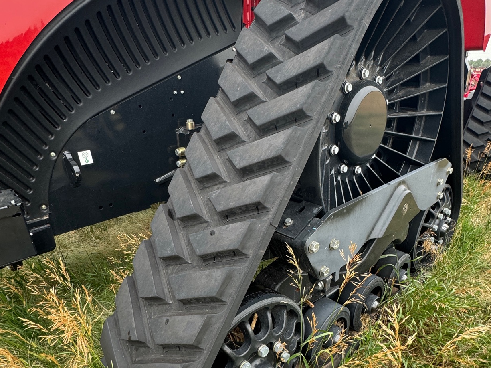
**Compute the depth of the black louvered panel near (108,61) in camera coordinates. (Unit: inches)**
The camera is 79.9in from the black louvered panel near (108,61).

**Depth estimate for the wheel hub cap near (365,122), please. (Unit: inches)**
It's 75.1in away.

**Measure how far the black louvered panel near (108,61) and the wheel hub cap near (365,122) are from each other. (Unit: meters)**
Roughly 1.026m in a straight line.

